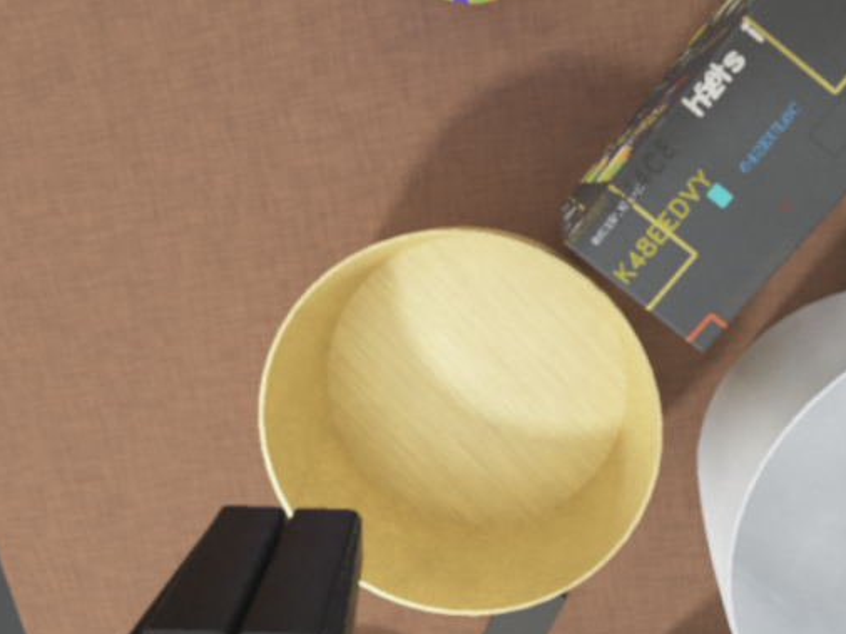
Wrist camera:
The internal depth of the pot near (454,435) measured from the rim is 0.07 m.
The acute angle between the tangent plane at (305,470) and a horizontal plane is 88 deg.
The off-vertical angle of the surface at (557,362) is 90 deg.
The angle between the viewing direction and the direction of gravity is 15 deg.
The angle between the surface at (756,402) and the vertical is 5 deg.
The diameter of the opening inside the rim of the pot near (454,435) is 0.17 m.
